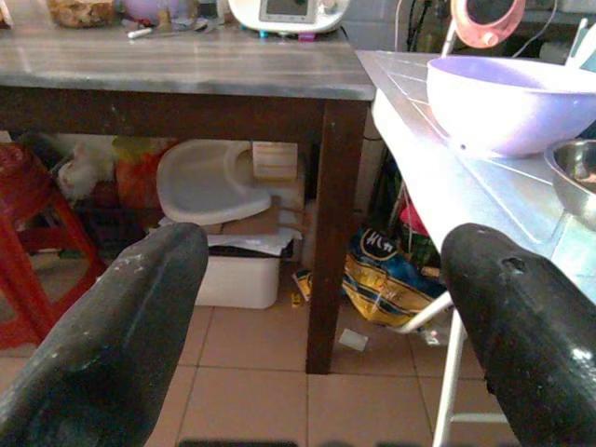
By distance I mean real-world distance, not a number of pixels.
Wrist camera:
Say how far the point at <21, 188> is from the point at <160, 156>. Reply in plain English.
My estimate is 0.403 m.
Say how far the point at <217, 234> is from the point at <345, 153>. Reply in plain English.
My estimate is 0.469 m.
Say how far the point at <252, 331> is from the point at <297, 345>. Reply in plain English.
My estimate is 0.124 m.
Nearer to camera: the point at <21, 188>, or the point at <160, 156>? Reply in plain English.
Closer: the point at <21, 188>
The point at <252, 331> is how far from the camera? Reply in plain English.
It's roughly 0.985 m from the lens.
